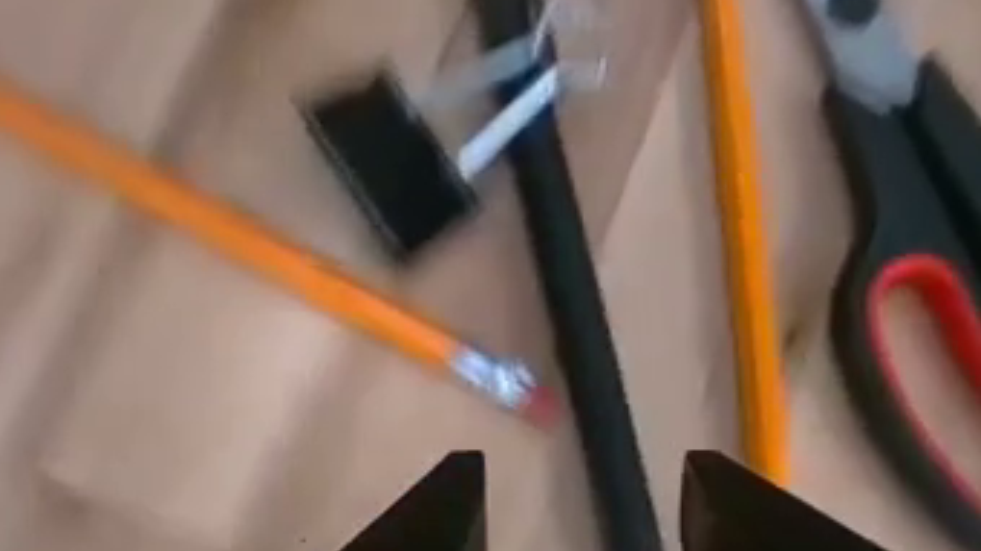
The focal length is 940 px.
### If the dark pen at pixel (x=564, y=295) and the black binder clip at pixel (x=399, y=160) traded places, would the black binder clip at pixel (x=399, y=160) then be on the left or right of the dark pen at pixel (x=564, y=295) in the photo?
right

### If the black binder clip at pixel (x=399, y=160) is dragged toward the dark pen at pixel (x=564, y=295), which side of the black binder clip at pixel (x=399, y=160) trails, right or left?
left

